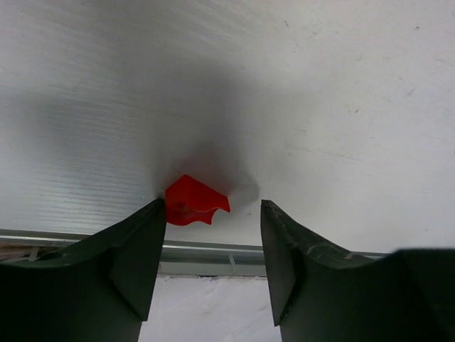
How wide is the small red brick where the fingers would close on it?
a: 0.040 meters
b: 0.021 meters
Answer:
b: 0.021 meters
depth from camera for the small red brick
a: 0.070 meters
b: 0.135 meters
c: 0.261 meters
d: 0.506 meters
Answer:
b: 0.135 meters
